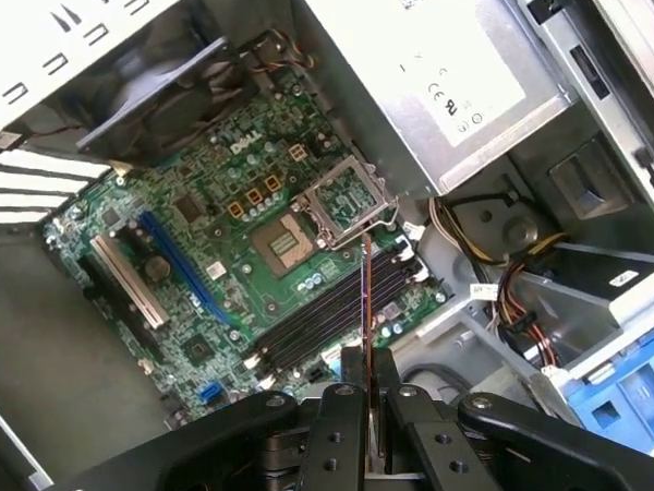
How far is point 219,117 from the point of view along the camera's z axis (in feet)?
0.964

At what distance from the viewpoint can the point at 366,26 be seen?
201 mm

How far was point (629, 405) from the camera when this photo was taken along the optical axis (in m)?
0.203

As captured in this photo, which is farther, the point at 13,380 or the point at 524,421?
the point at 13,380

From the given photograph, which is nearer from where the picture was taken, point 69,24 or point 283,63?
point 283,63

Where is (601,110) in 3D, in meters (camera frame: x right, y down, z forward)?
(0.126, -0.062, 0.193)

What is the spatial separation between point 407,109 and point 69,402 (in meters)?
0.277

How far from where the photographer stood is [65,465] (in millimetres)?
253

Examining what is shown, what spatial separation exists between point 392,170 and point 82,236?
10.18 inches

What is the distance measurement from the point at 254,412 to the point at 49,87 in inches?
6.87

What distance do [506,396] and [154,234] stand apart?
11.76 inches

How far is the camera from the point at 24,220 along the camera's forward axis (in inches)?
13.23

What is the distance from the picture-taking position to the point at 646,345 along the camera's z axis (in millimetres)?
208

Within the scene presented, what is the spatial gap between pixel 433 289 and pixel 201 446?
28.9 centimetres

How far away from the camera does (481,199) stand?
0.356 metres

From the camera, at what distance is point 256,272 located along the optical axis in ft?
1.168

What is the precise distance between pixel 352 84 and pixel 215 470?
7.56 inches

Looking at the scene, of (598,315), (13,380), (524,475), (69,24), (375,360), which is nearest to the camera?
(524,475)

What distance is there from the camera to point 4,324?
0.277 metres

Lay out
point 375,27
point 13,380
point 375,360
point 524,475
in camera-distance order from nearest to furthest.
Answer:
point 524,475
point 375,360
point 375,27
point 13,380

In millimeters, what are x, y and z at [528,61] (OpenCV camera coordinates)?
(96, -88, 201)

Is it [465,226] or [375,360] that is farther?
[465,226]

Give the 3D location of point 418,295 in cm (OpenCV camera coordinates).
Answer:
(7.5, 4.1, 35.6)
